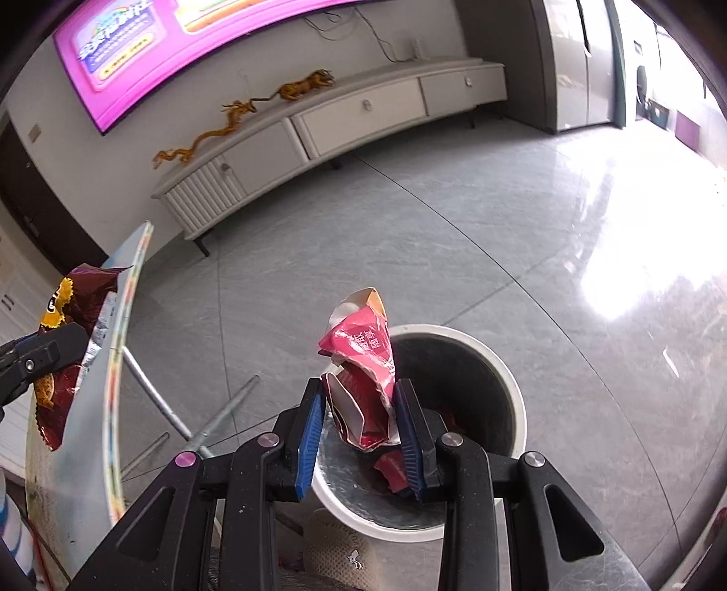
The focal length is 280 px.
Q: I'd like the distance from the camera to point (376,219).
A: I'd estimate 90.5cm.
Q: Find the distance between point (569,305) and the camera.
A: I'd estimate 54.6cm.
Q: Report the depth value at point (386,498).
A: About 32.5cm.
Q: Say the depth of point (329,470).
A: Around 29.0cm.
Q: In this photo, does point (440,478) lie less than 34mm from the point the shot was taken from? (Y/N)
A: N.
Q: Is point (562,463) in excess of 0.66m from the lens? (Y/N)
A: N.
